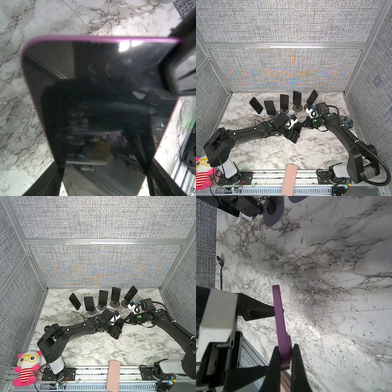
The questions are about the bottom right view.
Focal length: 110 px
How close are the fingertips to the purple phone @ (278,315), distance-wise (cm)? The gap is 3.0 centimeters.
